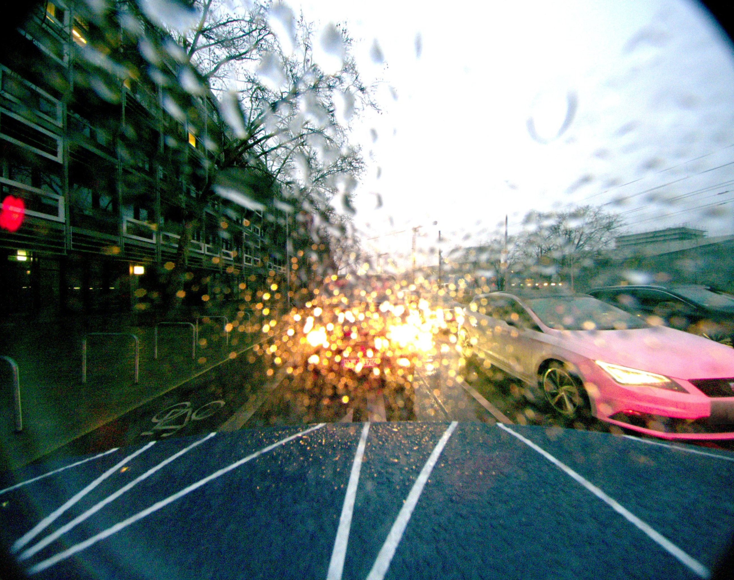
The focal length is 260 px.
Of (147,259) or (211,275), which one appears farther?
(211,275)

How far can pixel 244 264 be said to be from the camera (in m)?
28.5

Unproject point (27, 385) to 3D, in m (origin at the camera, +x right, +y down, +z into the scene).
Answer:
(-6.11, 1.67, 4.63)

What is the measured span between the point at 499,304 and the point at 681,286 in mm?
48229

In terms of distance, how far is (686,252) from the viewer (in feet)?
108

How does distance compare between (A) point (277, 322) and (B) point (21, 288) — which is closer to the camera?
(A) point (277, 322)

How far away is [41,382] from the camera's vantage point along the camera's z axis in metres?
4.75

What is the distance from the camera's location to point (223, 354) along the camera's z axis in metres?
7.06

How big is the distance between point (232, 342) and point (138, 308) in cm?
1289

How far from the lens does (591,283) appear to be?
47.9m

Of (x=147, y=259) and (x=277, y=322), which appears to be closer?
(x=277, y=322)

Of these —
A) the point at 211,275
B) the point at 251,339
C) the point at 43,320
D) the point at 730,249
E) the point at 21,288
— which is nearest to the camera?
the point at 251,339

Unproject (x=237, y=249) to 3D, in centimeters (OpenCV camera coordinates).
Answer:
(-1508, -505, 2976)

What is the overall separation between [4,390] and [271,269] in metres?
34.3

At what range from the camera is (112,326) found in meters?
11.1

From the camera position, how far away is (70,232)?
1127 cm

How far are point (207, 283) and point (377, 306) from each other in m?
23.4

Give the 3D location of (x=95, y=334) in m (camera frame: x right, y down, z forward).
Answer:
(-10.04, 1.53, 9.49)

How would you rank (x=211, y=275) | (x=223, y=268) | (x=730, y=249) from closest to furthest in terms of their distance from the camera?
1. (x=211, y=275)
2. (x=223, y=268)
3. (x=730, y=249)

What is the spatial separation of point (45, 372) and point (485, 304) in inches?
361

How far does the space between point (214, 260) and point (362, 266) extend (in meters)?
41.7

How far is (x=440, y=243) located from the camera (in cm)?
3774

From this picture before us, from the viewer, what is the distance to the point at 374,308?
5193mm
